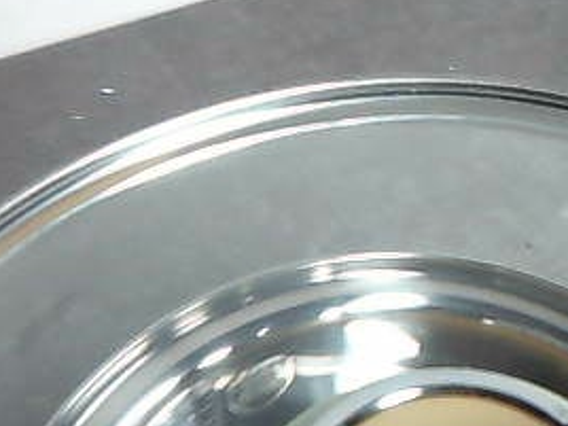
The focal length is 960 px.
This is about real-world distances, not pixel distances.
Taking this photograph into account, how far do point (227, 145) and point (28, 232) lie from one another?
0.046 metres

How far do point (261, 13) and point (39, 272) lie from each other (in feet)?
1.652

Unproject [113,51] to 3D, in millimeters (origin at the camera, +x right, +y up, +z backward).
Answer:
(-106, 101, -665)

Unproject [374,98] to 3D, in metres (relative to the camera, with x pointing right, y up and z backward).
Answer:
(0.021, 0.026, -0.226)

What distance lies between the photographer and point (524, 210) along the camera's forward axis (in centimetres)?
52.0

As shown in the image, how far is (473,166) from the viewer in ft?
1.723

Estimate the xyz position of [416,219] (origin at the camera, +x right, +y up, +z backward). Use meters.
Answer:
(0.067, -0.003, -0.491)

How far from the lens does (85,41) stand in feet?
2.204

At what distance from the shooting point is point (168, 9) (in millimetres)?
699

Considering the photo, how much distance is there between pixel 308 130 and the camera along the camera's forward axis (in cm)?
22.8

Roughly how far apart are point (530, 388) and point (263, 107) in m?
0.125

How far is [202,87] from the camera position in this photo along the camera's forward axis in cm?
64.0

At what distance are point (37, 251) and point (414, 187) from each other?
301 millimetres

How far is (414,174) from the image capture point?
19.45 inches

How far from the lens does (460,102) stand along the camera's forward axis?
0.747 feet

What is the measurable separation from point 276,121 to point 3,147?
1.337 feet

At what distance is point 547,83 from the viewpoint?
64.4 centimetres
